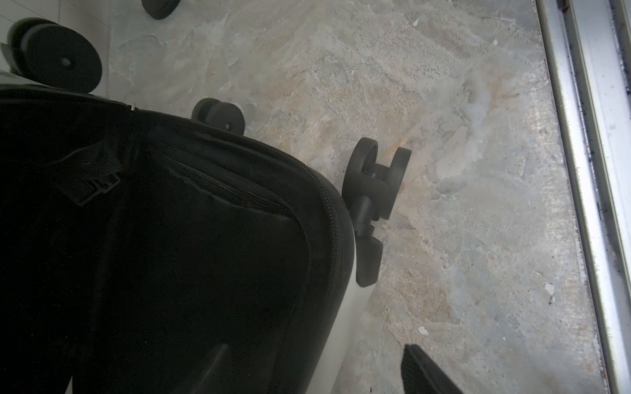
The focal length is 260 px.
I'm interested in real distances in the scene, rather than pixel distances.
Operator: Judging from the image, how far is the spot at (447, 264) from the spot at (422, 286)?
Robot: 3.2 cm.
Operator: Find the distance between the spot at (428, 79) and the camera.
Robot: 27.5 cm.
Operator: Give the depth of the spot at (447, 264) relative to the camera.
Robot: 24.9 cm.
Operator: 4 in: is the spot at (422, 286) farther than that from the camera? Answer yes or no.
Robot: Yes.
